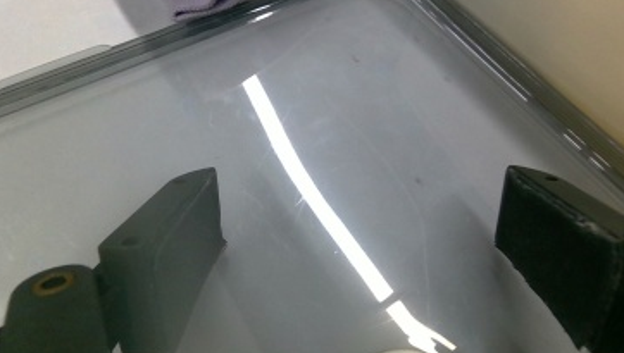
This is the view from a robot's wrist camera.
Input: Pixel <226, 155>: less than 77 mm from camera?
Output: Nope.
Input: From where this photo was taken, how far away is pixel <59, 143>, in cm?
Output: The depth is 12.6 cm.
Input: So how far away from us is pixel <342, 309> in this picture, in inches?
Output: Estimated at 3.9 in.
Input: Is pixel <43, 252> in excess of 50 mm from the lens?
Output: Yep.
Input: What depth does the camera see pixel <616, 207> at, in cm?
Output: 10.8 cm from the camera.
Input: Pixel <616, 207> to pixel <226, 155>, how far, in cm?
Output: It comes to 12.1 cm.
